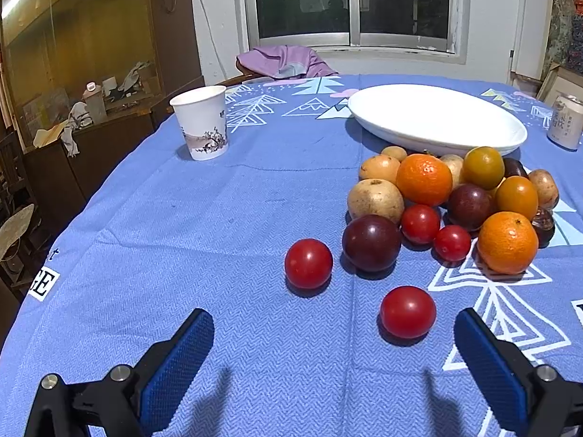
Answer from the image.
[INFO] gripper opening for the tomato at (307, 259): 2.9 centimetres
[INFO] larger camera distance the paper cup or the white plate: the white plate
[INFO] the blue cloth at (307, 424) depth: 12.3 centimetres
